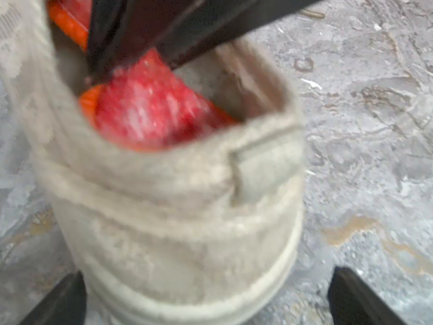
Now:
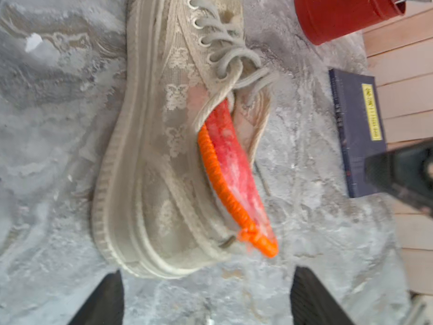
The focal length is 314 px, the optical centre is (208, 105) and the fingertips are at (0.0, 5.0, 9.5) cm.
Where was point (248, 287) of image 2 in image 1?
[395, 236]
